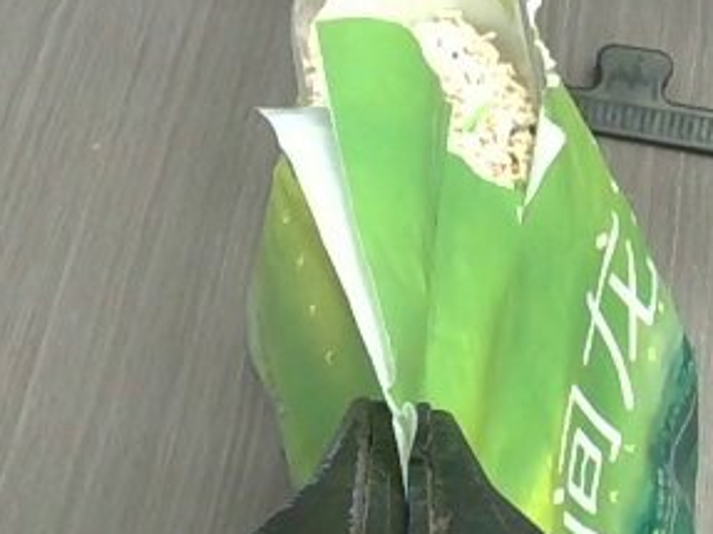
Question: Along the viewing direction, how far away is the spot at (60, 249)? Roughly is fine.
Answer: about 48 cm

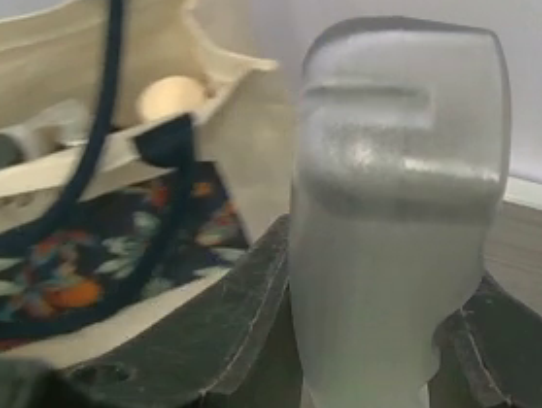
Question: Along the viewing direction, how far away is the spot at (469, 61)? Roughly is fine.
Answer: about 7 cm

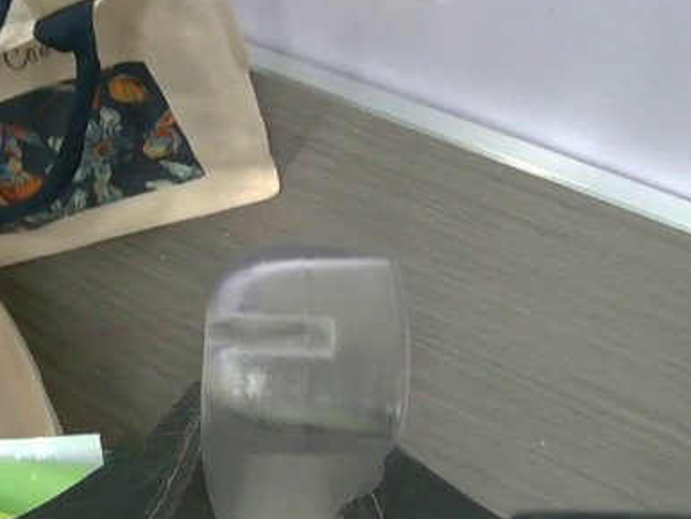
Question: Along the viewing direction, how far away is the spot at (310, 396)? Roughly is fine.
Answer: about 8 cm

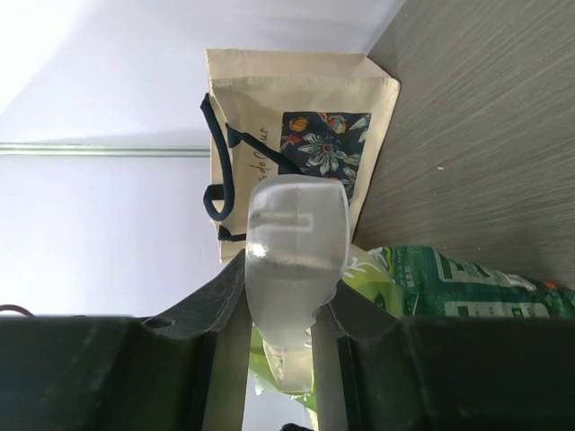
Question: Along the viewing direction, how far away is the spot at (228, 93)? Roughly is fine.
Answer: about 45 cm

